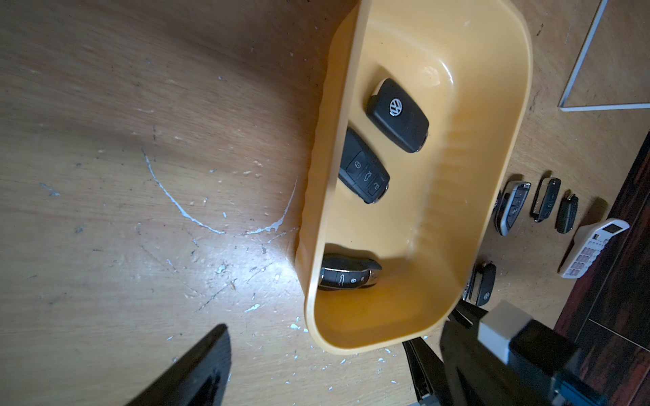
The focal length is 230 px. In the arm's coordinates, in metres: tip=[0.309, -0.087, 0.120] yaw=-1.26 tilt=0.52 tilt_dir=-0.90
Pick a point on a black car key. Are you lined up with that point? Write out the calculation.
Black car key: at (364, 176)
Spot straight below the gripper: (269, 233)
Offset right in the image: about 0.078 m
Offset up in the image: about 0.041 m
Image right, in the arm's axes = (cos(yaw), sin(yaw)) = (cos(-1.26), sin(-1.26)) = (0.306, -0.952)
Image up, in the arm's axes = (-sin(yaw), cos(yaw)) = (0.952, 0.306)
Move = offset right * image right + offset up * image up = 0.078 * (0.306, -0.952) + 0.041 * (0.952, 0.306) = (0.063, -0.062) m
Target = tip + move = (0.309, -0.087) + (0.063, -0.062) = (0.372, -0.149) m
Length of the move = sqrt(0.063^2 + (-0.062)^2) = 0.088 m
Lined up (within 0.02 m)? 0.088 >= 0.02, so no
